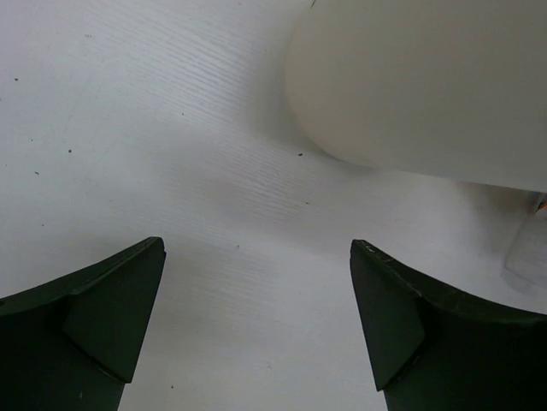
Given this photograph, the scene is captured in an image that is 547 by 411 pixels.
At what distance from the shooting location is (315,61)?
0.212m

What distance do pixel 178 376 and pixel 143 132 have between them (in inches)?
8.49

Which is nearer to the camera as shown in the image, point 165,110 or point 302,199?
point 165,110

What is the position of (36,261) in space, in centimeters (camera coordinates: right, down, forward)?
(-18.1, 4.1, 26.0)

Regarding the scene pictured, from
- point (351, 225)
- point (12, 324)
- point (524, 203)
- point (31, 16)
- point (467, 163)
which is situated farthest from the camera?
point (524, 203)

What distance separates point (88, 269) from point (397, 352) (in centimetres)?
9.5

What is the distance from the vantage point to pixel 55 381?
0.076 m

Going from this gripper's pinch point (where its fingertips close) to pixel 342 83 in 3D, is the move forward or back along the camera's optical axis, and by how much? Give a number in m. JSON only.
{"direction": "forward", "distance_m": 0.036}

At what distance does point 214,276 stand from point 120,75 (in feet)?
0.590

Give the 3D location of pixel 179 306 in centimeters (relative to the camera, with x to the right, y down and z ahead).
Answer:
(-7.7, 8.6, 29.3)

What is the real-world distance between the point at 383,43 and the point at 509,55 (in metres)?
0.059

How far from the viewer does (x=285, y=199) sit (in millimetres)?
303

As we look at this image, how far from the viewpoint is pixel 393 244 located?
0.338m

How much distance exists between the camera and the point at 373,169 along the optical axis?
12.63 inches

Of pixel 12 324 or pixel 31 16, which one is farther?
pixel 31 16

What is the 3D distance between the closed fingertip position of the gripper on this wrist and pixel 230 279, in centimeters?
16.1

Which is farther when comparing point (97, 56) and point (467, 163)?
point (97, 56)

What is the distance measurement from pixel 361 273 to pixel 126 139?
0.215 m

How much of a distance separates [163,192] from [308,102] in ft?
0.445

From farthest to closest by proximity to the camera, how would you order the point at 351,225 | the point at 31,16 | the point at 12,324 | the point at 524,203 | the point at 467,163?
1. the point at 524,203
2. the point at 351,225
3. the point at 31,16
4. the point at 467,163
5. the point at 12,324

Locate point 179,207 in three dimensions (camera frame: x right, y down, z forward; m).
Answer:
(-0.073, -0.001, 0.281)

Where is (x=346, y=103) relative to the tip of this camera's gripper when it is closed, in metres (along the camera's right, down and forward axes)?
(0.050, -0.076, 0.040)

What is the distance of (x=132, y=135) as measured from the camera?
0.265 m

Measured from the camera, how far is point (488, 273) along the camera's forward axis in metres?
0.373

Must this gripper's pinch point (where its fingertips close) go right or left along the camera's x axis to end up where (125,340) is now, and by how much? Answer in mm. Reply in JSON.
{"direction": "left", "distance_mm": 42}

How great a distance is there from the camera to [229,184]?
0.289 m

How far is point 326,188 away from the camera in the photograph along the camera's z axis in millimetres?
312
